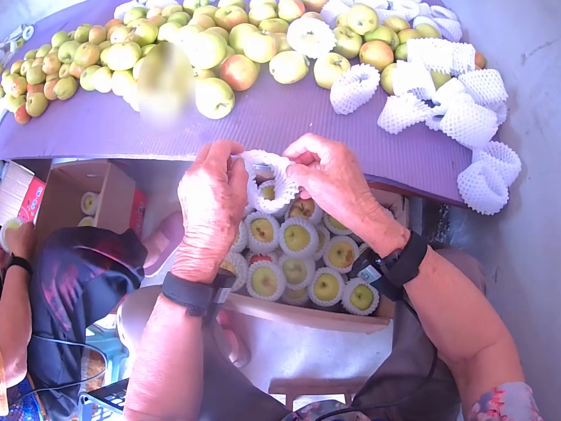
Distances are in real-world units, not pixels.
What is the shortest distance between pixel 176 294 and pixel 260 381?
1.791 feet

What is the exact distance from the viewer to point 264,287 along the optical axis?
21.36 inches

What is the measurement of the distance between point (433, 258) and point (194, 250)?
0.796ft

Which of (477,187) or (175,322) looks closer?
(175,322)

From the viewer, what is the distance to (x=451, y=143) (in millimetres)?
411

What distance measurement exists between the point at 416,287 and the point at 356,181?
0.413 ft

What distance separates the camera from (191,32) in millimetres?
425

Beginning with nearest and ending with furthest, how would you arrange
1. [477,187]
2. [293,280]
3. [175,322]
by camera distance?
[175,322] < [477,187] < [293,280]

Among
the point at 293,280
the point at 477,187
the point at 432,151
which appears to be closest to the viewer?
the point at 477,187

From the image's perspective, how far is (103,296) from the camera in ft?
1.565

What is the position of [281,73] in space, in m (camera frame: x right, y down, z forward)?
(0.002, -0.228, 0.432)

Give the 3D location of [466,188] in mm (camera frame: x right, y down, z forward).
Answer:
(276, -40, 355)

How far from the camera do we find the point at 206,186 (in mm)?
266

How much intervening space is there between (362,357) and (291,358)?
0.196 m

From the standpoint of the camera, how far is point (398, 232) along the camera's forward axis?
0.861 feet

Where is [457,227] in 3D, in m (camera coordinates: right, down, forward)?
(0.412, 0.029, 0.567)

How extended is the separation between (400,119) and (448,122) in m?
0.074

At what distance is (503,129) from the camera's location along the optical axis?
1.310ft

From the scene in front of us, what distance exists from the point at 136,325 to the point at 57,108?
1.971 feet

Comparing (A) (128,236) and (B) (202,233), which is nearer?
(B) (202,233)

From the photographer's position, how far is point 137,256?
605mm

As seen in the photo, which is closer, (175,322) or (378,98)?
(175,322)

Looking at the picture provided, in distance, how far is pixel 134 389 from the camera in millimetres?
224
